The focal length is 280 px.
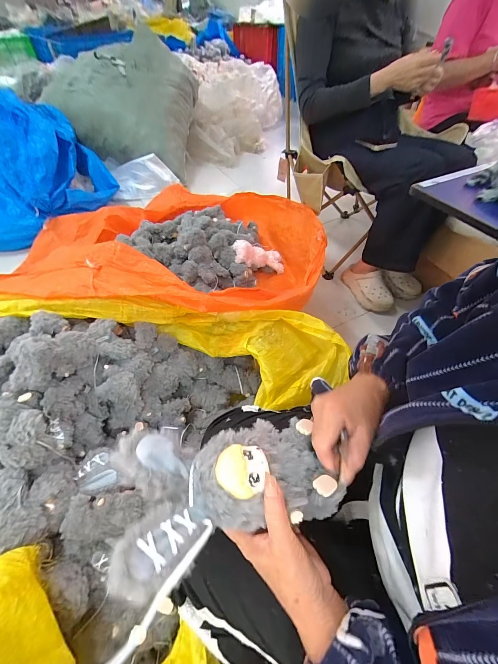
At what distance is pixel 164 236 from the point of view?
124.8 centimetres

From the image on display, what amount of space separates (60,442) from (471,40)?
186.6cm

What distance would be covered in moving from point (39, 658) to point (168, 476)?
412 millimetres

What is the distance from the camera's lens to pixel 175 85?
1541 mm

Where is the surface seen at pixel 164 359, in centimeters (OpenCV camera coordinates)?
(-23.3, 7.4, 77.5)

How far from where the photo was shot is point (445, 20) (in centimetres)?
100.1

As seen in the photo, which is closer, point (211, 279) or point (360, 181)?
point (360, 181)

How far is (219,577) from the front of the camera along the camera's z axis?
0.295 metres

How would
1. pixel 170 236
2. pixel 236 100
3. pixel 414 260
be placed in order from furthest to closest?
pixel 236 100 > pixel 170 236 > pixel 414 260

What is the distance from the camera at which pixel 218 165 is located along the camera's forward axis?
6.339 ft

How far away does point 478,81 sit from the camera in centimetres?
114.8

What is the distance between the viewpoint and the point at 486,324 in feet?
0.741

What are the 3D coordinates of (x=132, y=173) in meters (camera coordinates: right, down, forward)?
(-0.644, -0.873, 1.557)

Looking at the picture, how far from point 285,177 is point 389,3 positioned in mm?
556

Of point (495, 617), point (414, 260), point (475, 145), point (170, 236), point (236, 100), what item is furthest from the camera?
point (236, 100)

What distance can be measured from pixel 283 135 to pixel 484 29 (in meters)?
1.474

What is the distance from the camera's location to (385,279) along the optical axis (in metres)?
1.082

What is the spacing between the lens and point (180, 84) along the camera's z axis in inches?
61.23

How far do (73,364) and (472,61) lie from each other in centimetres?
171.2

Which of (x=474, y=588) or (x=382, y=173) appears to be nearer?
(x=474, y=588)

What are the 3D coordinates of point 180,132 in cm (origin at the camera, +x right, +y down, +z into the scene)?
(-40.4, -117.4, 166.2)

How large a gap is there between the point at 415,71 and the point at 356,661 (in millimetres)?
1095

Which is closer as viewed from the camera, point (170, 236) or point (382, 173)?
point (382, 173)
